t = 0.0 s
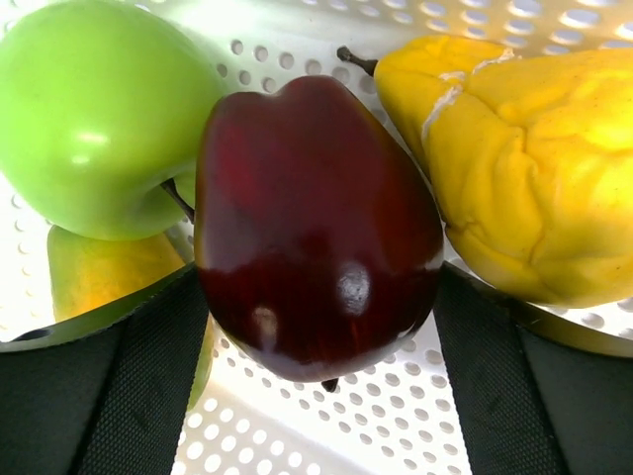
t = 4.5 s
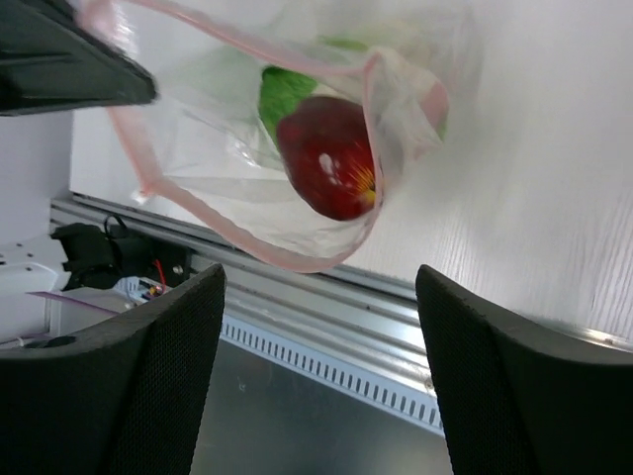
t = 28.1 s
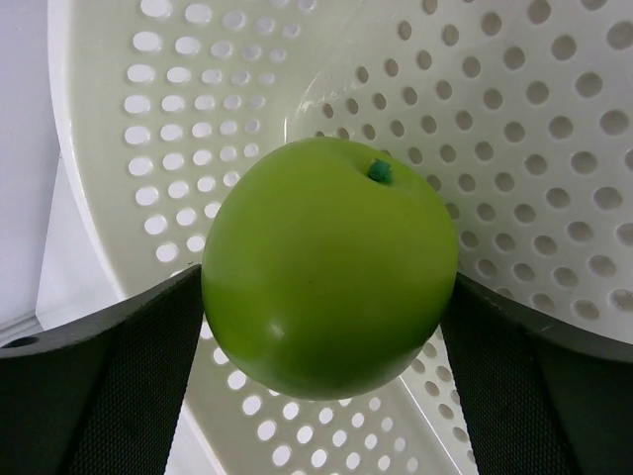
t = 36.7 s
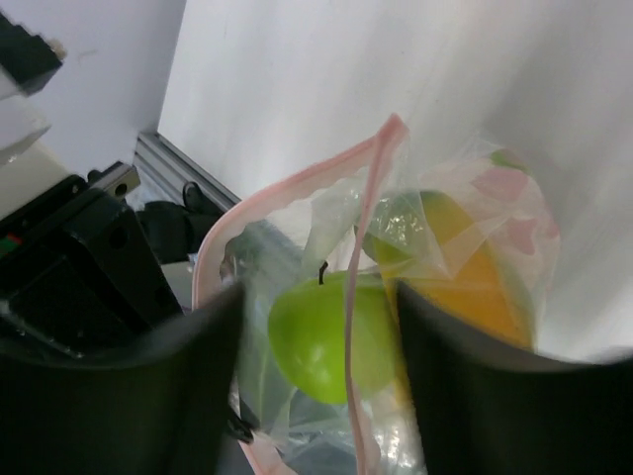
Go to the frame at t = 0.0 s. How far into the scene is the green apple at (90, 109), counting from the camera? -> 10.9 centimeters
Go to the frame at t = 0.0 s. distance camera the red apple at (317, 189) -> 9.5 centimeters
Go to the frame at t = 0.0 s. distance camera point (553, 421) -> 6.4 centimeters
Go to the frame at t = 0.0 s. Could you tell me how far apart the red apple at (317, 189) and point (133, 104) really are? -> 6.3 centimeters
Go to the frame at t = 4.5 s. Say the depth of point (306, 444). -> 50.9 centimeters
